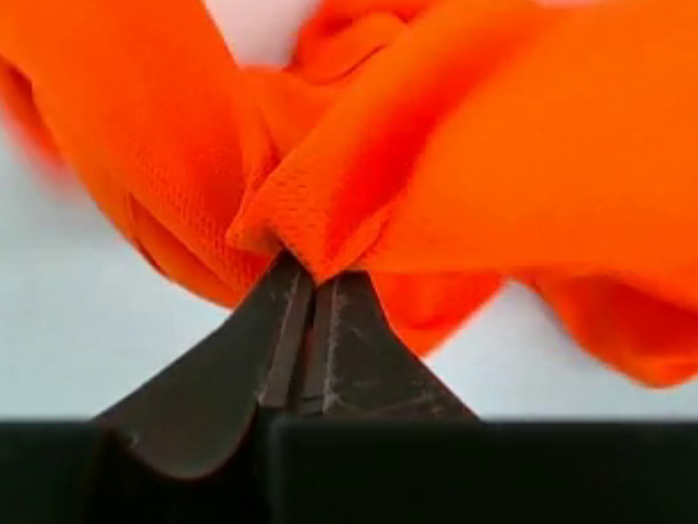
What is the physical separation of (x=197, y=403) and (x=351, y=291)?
0.041m

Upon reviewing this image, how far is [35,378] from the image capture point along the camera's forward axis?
44.3cm

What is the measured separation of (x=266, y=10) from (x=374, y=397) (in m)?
0.355

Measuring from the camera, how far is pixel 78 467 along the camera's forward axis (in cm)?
3.9

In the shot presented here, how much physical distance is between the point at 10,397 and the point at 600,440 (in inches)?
17.58

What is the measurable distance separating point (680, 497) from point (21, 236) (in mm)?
417

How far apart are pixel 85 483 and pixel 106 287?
0.413 meters

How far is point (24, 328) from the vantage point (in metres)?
0.432

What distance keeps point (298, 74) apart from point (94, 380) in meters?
0.183

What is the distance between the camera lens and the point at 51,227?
420 millimetres

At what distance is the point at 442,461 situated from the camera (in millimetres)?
34

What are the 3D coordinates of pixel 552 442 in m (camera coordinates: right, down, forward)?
(0.008, 0.007, 0.035)

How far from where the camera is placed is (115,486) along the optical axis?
0.042 metres

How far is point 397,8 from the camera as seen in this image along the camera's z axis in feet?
1.337

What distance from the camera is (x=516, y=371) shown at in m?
0.535

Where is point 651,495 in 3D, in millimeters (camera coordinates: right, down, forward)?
(11, 8, 33)

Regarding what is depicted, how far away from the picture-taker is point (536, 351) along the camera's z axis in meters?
0.534

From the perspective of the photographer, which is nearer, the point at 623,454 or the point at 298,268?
the point at 623,454

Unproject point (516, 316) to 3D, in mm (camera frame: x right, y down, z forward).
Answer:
(96, 31, 521)
